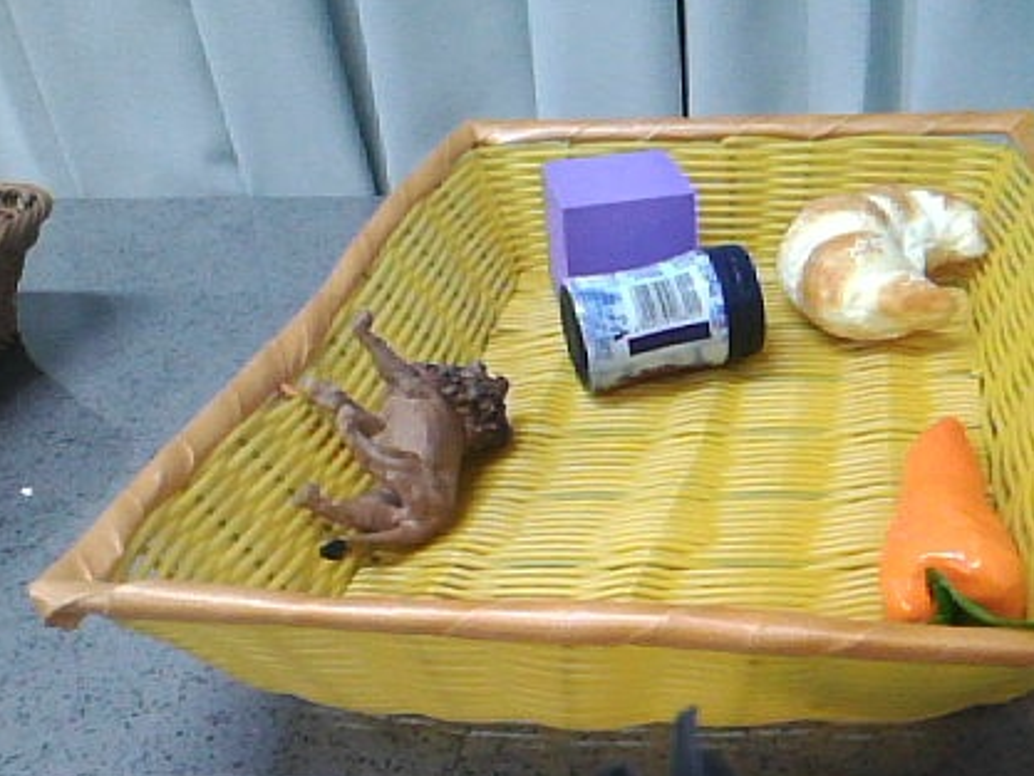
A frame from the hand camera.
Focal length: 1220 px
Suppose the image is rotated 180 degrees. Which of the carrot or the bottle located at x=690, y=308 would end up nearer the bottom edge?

The bottle.

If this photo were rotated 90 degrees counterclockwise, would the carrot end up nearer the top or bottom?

Top.

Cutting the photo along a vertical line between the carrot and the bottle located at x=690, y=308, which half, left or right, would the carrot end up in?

Right.

